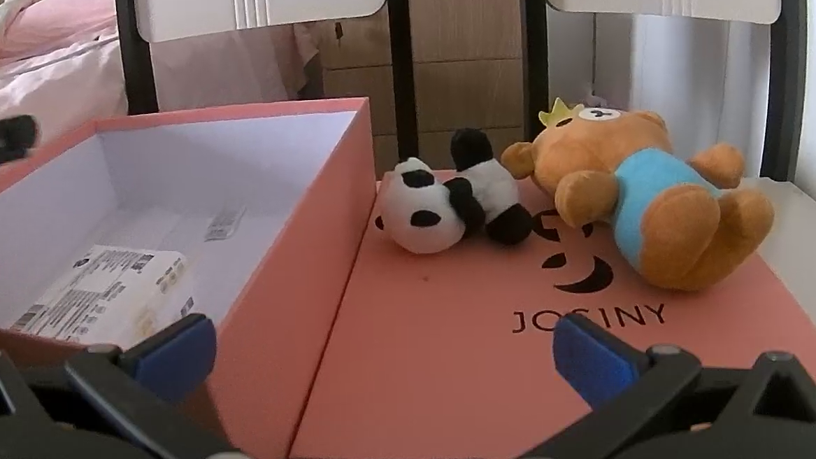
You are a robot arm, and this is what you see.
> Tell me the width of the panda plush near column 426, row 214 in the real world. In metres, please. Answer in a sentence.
The breadth of the panda plush near column 426, row 214 is about 0.068 metres.
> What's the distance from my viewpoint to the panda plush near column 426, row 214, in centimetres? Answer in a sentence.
The camera is separated from the panda plush near column 426, row 214 by 32.7 centimetres.
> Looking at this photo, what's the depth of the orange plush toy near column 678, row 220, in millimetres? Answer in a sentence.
The orange plush toy near column 678, row 220 appears at a camera distance of 249 millimetres.
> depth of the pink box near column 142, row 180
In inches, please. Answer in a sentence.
The estimated depth of the pink box near column 142, row 180 from the camera is 20.0 inches.
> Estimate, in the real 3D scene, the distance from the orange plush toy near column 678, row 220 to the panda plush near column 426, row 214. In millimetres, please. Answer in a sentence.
The segment joining the orange plush toy near column 678, row 220 and the panda plush near column 426, row 214 has a length of 153 millimetres.
